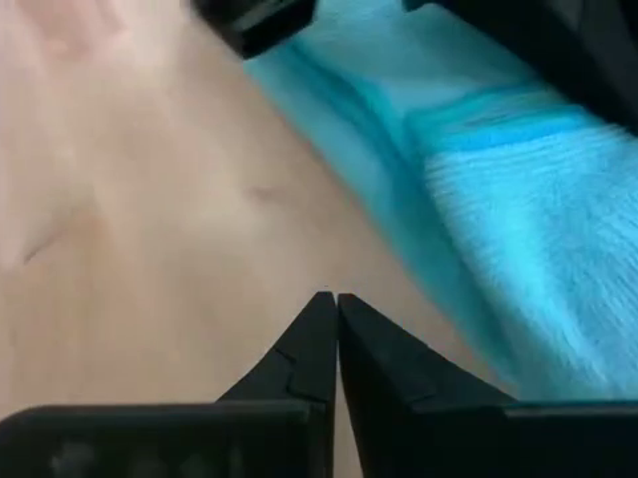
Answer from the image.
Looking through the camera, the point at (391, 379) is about 3 in away.
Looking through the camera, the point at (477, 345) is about 4 in away.
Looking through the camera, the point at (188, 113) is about 7 in away.
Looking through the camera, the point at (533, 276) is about 4 in away.
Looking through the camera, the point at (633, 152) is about 4 in away.
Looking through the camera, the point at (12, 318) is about 6 in away.
